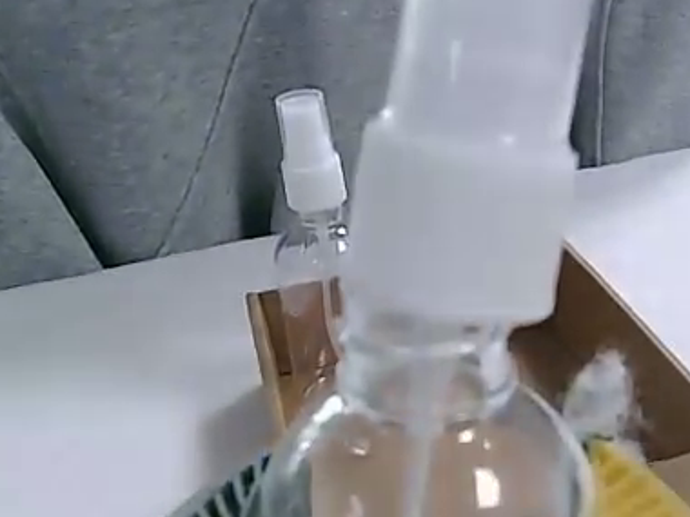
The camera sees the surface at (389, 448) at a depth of 0.090 m.
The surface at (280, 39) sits 0.475 m from the camera.
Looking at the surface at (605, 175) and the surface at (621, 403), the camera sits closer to the surface at (621, 403).
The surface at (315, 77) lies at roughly 0.490 m from the camera.
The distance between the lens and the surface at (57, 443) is 0.387 m.
